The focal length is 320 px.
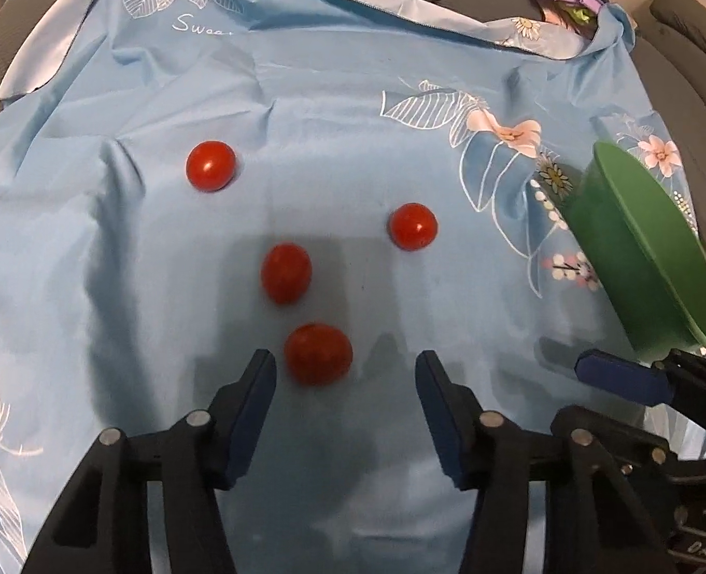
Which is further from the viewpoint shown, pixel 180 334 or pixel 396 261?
pixel 396 261

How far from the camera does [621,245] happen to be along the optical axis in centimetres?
14.4

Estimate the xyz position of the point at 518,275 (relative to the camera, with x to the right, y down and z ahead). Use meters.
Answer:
(0.110, -0.007, 0.191)

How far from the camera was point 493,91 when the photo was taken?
32.3 cm

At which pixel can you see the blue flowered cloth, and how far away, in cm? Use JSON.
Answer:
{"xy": [153, 353], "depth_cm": 12.7}

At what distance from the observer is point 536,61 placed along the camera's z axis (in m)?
0.391

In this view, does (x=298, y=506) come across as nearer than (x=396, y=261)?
Yes

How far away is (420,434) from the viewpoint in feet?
0.447

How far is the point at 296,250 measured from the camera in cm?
14.6

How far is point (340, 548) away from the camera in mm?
104

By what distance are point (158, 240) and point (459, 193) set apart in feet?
0.669

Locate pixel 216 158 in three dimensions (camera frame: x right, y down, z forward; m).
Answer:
(-0.078, -0.074, 0.160)

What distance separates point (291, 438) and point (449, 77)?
0.390 metres

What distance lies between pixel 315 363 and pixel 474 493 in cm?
10.1

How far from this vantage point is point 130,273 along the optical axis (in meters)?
0.140

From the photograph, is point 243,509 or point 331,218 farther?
point 331,218

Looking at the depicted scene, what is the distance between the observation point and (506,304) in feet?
0.588

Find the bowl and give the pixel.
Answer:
(634, 260)
